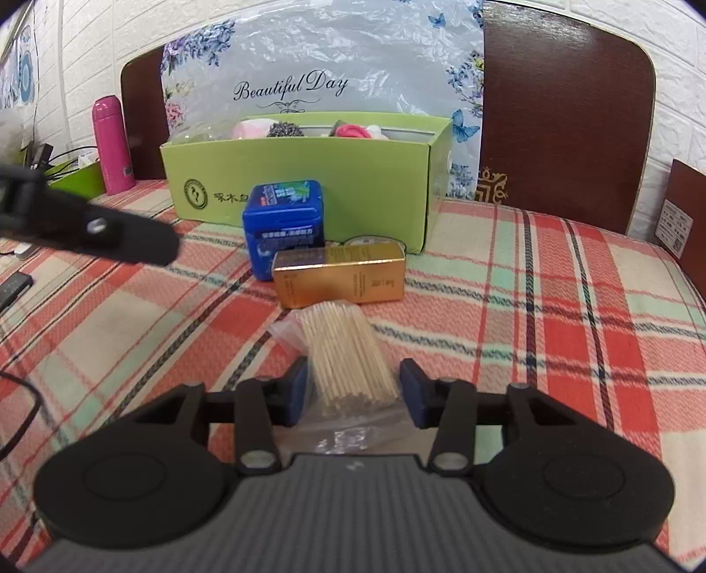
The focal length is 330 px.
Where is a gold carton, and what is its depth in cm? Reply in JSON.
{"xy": [339, 275], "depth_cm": 19.8}
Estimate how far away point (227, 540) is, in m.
0.035
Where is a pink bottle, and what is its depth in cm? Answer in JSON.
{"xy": [112, 146], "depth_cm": 44.4}
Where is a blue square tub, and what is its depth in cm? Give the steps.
Position in the image: (287, 220)
Opposite edges: (244, 234), (323, 227)
Apparent span = √((323 − 244)² + (234 − 227)²) = 79 px
True span ≈ 5.3 cm
Distance from the camera = focal length × true span / apparent span = 330 × 5.3 / 79 = 22.1 cm
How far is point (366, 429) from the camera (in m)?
0.124
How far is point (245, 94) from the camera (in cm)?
37.7
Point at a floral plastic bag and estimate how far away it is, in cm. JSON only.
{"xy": [318, 66], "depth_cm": 32.8}
